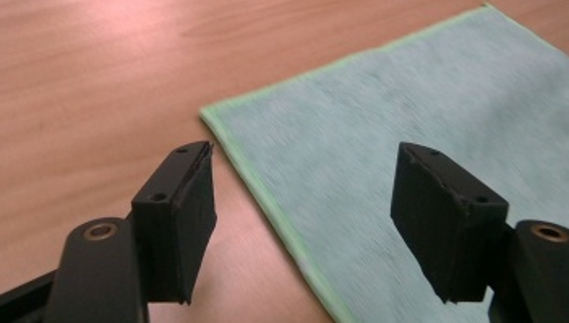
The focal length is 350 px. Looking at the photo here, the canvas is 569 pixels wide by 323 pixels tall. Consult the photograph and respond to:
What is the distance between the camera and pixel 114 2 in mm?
199

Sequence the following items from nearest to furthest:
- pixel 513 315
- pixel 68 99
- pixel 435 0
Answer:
pixel 513 315
pixel 68 99
pixel 435 0

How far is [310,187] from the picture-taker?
15.7cm

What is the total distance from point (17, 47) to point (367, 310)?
0.200 metres

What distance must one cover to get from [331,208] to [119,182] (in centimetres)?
8.9

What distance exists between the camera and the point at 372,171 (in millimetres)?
168

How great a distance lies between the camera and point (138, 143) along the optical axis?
0.154 m

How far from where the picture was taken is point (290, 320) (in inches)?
4.95

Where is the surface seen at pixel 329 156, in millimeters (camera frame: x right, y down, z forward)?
(22, -2, 168)

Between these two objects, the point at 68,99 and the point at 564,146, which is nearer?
the point at 68,99

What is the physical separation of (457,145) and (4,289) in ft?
0.678

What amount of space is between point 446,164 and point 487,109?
0.476 ft

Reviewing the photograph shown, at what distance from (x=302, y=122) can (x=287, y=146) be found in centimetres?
1.7

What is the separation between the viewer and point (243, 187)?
5.96 inches

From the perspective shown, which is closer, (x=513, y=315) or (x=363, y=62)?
(x=513, y=315)

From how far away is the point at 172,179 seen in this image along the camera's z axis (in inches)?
2.91

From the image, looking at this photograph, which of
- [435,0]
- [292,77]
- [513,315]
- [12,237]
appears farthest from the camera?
[435,0]

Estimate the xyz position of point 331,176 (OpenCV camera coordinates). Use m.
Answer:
(0.022, 0.007, 0.163)

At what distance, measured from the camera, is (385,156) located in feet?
0.573

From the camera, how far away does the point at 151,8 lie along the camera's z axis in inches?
7.94

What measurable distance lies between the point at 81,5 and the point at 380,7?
0.184 m

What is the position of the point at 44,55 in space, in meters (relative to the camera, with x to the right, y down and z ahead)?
(-0.116, -0.051, 0.170)

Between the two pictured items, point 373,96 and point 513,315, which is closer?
point 513,315
